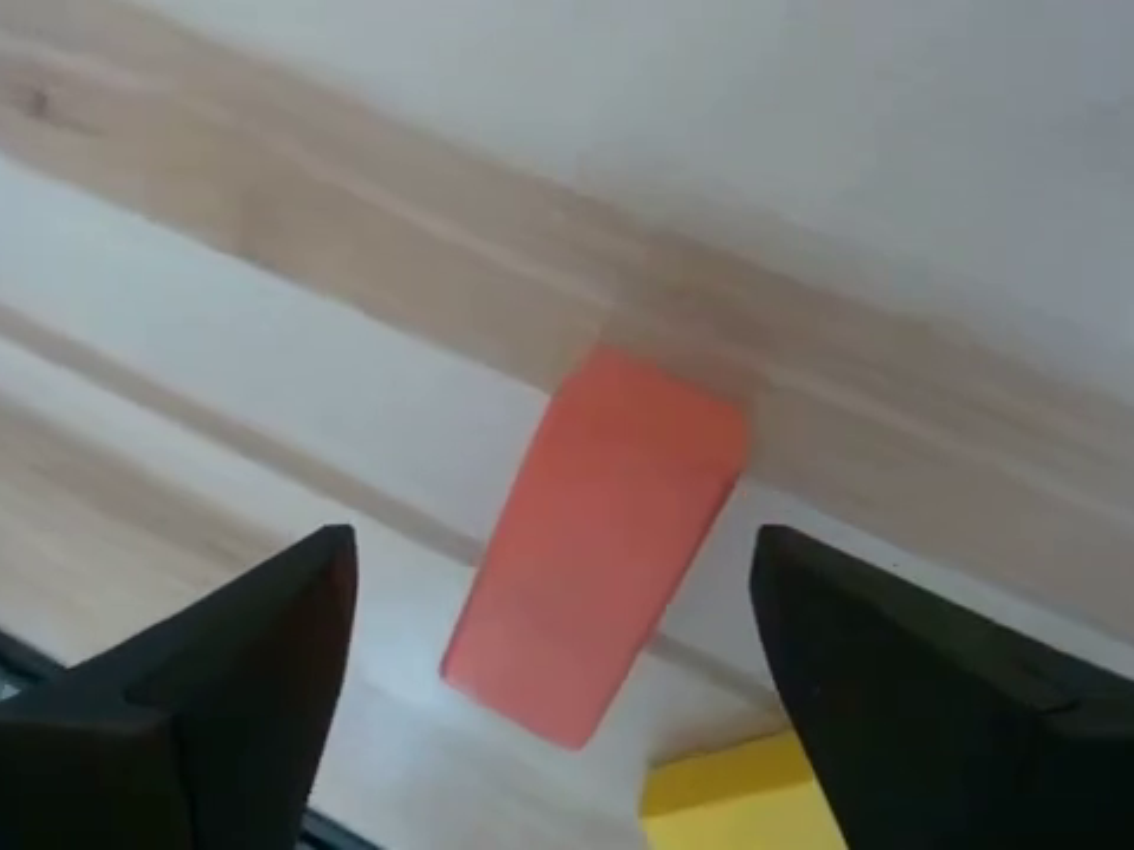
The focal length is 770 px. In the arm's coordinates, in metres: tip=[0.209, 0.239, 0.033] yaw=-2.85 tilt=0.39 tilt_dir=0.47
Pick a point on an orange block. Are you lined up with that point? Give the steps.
Orange block: pixel (631, 468)
Spot straight below the gripper: (582, 521)
Offset right in the image: about 0.007 m
Offset up in the image: about 0.009 m
Image right, in the arm's axes = (cos(yaw), sin(yaw)) = (cos(-2.85), sin(-2.85)) = (-0.958, -0.287)
Image up, in the arm's axes = (-sin(yaw), cos(yaw)) = (0.287, -0.958)
Move = offset right * image right + offset up * image up = 0.007 * (-0.958, -0.287) + 0.009 * (0.287, -0.958) = (-0.004, -0.011) m
Goal = tip + move = (0.209, 0.239) + (-0.004, -0.011) = (0.205, 0.228) m
Distance to move = sqrt((-0.004)^2 + (-0.011)^2) = 0.012 m
Lined up (within 0.02 m)? 0.012 < 0.02, so yes
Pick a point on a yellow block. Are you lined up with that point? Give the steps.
Yellow block: pixel (738, 799)
Spot straight below the gripper: (582, 521)
Offset right in the image: about 0.031 m
Offset up in the image: about -0.067 m
Image right, in the arm's axes = (cos(yaw), sin(yaw)) = (cos(-2.85), sin(-2.85)) = (-0.958, -0.287)
Image up, in the arm's axes = (-sin(yaw), cos(yaw)) = (0.287, -0.958)
Move = offset right * image right + offset up * image up = 0.031 * (-0.958, -0.287) + (-0.067) * (0.287, -0.958) = (-0.049, 0.055) m
Goal = tip + move = (0.209, 0.239) + (-0.049, 0.055) = (0.160, 0.294) m
Distance to move = sqrt((-0.049)^2 + 0.055^2) = 0.074 m
Lined up (within 0.02 m)? 0.074 >= 0.02, so no
